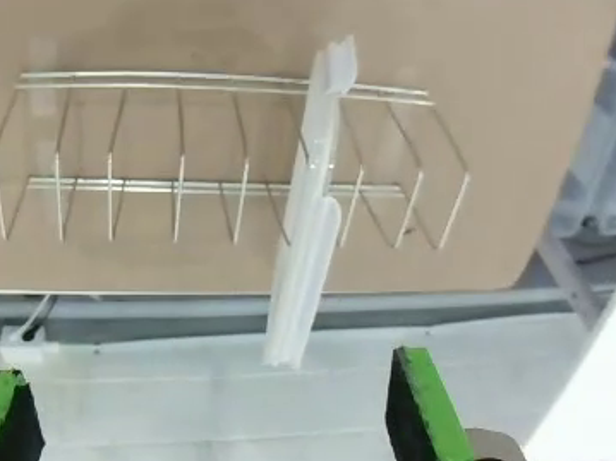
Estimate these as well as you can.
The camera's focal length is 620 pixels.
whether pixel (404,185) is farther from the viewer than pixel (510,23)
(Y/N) Y
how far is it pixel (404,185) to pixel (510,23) The straight-line distance between pixel (404,185) and pixel (510,23) is 16.1 cm.
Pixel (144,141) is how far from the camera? Pixel (144,141) appears at a camera distance of 44.9 cm.
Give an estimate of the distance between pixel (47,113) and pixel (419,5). Pixel (419,5) lies at a distance from pixel (47,113) of about 28.0 cm.
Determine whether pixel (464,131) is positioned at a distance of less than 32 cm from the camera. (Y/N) N
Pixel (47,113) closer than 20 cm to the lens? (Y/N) N
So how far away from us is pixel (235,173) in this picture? Pixel (235,173) sits 48.1 cm from the camera.
